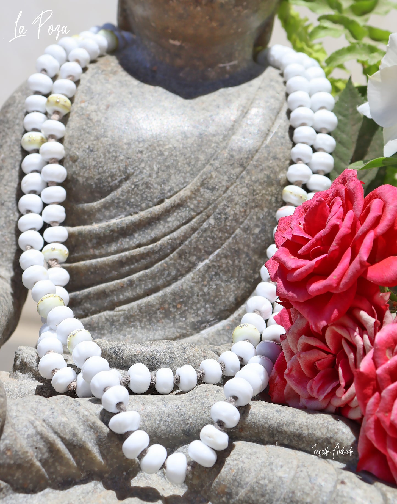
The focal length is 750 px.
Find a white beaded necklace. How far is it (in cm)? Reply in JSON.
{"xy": [53, 254], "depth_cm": 35.9}
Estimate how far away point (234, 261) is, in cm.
37.0
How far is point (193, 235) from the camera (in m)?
0.36
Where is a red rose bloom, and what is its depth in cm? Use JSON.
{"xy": [327, 355], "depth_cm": 27.9}
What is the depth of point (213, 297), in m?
0.37
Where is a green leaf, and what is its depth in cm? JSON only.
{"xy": [346, 24], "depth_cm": 43.0}
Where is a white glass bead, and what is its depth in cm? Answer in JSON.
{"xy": [124, 422], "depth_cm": 28.6}
